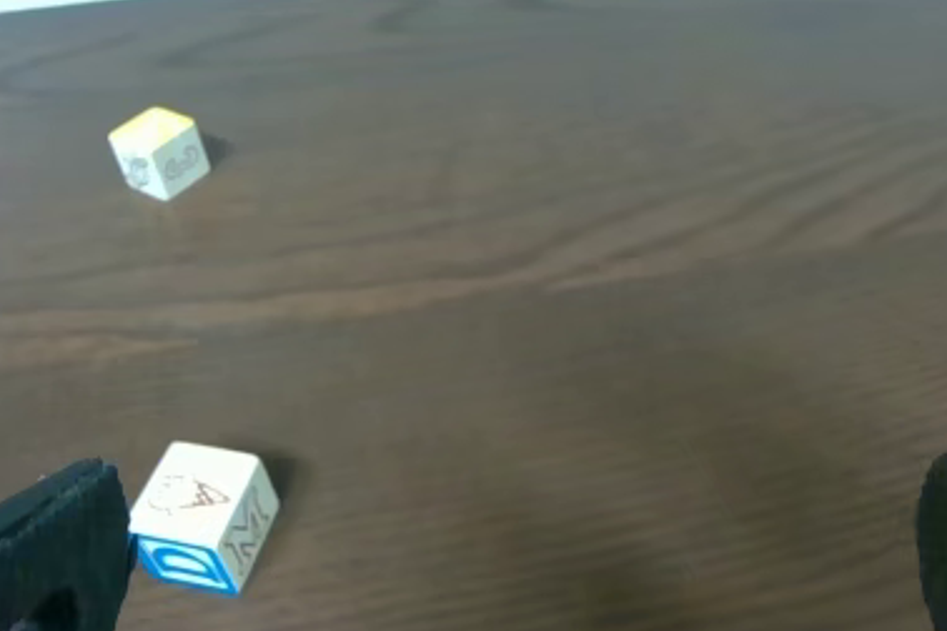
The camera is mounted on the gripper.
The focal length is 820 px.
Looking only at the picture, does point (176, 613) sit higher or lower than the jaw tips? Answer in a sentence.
In the picture, point (176, 613) appears lower than the jaw tips.
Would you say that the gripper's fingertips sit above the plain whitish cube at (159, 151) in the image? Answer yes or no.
No.
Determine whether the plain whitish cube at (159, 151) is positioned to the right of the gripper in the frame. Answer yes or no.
no
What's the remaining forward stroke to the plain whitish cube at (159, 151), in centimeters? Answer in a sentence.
The axial distance from the jaws to the plain whitish cube at (159, 151) is 28.6 cm.
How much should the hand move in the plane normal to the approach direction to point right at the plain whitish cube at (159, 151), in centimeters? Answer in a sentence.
The alignment correction needed for the plain whitish cube at (159, 151) in the tool frame is 16.7 cm to the left and 5.5 cm down.
